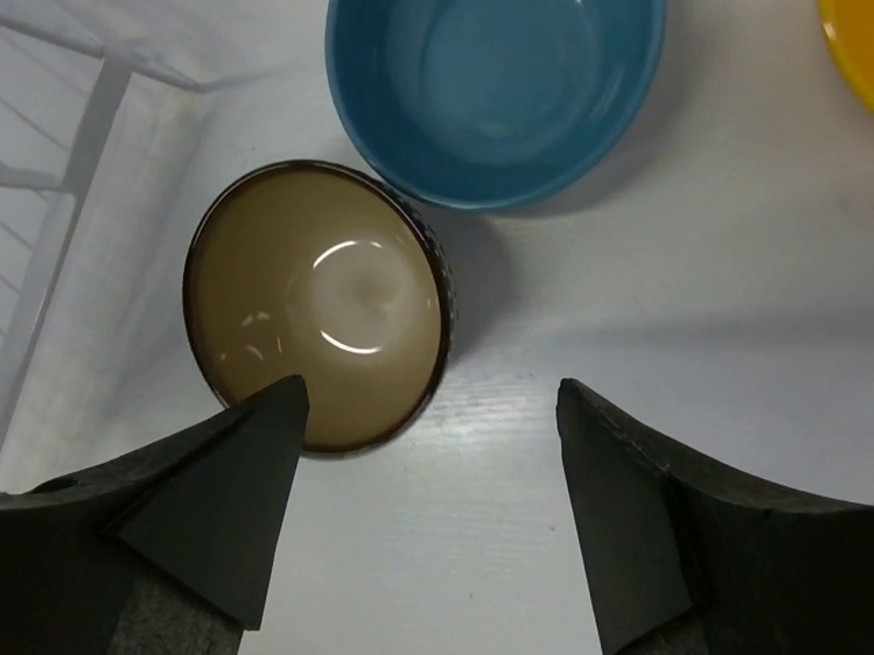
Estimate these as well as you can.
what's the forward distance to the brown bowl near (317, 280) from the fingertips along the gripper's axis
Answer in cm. 9.4
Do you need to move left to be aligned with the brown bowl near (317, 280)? yes
